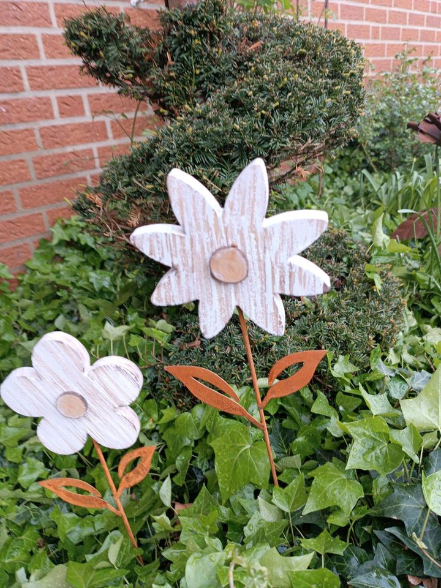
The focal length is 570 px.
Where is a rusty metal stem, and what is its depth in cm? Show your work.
Pixel: (256, 392)
Edge pixels: (238, 307), (276, 485)
Size in pixels = √((276 − 238)² + (485 − 307)²) = 182 px
True size ≈ 24.8 cm
Distance from the camera = focal length × true size ÷ size in pixels = 570 × 24.8 ÷ 182 = 77.7 cm
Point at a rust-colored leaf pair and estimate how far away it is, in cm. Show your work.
Pixel: (225, 388)
Edge pixels: (190, 390), (313, 373)
Size in pixels = √((313 − 190)² + (390 − 373)²) = 124 px
True size ≈ 17.5 cm
Distance from the camera = focal length × true size ÷ size in pixels = 570 × 17.5 ÷ 124 = 80.4 cm
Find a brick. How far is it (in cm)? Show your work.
Pixel: (57, 77)
Edge pixels: (27, 76), (94, 80)
Size in pixels = √((94 − 27)² + (80 − 76)²) = 67 px
True size ≈ 18.2 cm
Distance from the camera = focal length × true size ÷ size in pixels = 570 × 18.2 ÷ 67 = 154.8 cm
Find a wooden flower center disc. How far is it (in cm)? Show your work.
Pixel: (229, 265)
Edge pixels: (211, 256), (247, 274)
Size in pixels = √((247 − 211)² + (274 − 256)²) = 40 px
True size ≈ 5.1 cm
Distance from the camera = focal length × true size ÷ size in pixels = 570 × 5.1 ÷ 40 = 72.7 cm
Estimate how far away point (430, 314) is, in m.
1.476
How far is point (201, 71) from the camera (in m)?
1.144
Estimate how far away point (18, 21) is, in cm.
144.1
